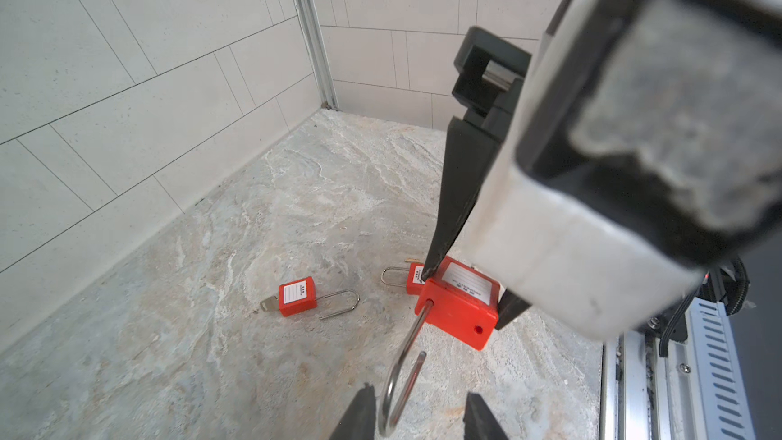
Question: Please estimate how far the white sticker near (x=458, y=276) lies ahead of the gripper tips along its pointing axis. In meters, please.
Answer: Looks like 0.069 m.

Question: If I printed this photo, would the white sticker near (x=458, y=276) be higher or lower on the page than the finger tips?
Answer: The white sticker near (x=458, y=276) is higher in the photo.

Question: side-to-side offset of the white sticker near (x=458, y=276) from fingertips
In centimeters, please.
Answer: Probably 2.3 cm to the right.

